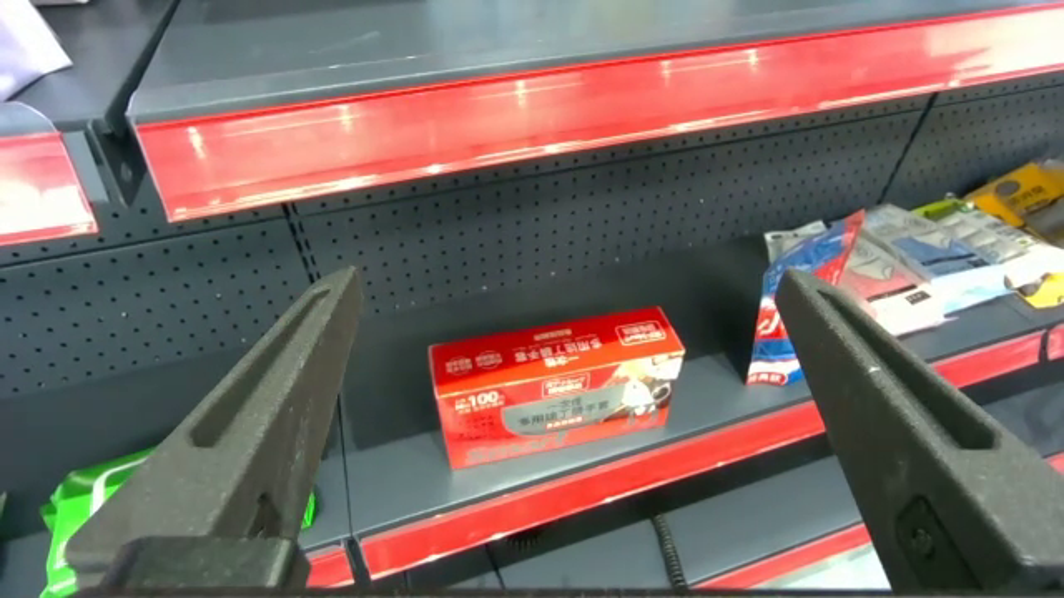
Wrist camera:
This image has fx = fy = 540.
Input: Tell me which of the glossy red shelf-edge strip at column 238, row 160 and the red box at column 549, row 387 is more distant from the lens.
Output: the red box
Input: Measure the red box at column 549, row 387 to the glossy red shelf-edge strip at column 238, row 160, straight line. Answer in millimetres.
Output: 340 millimetres
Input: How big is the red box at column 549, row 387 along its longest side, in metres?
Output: 0.235 metres
